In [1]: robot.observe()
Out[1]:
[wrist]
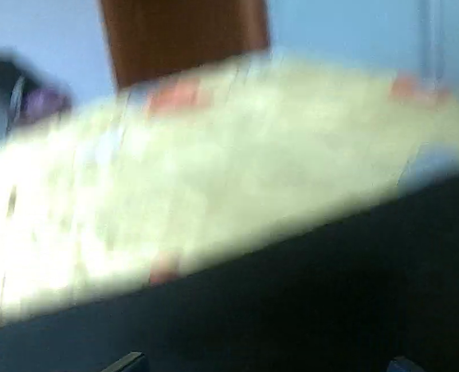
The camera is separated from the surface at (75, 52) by 8 ft.
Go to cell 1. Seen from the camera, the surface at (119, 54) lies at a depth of 8 ft.
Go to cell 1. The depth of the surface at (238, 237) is 1 ft.
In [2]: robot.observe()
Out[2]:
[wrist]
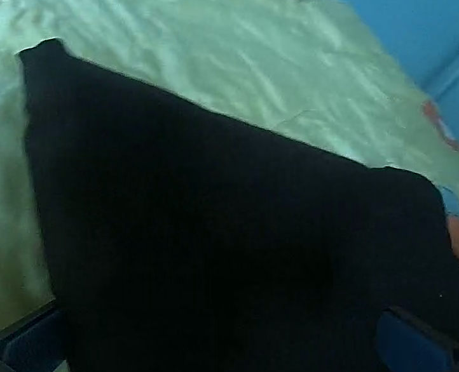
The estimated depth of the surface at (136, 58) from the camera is 1 ft.
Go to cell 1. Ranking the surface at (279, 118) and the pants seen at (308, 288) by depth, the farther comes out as the surface at (279, 118).
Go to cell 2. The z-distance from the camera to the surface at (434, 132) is 2 ft.
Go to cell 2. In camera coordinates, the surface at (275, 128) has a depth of 1 ft.
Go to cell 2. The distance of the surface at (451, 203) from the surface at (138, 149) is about 1 ft.
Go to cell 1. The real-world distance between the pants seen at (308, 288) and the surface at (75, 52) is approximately 8 ft.
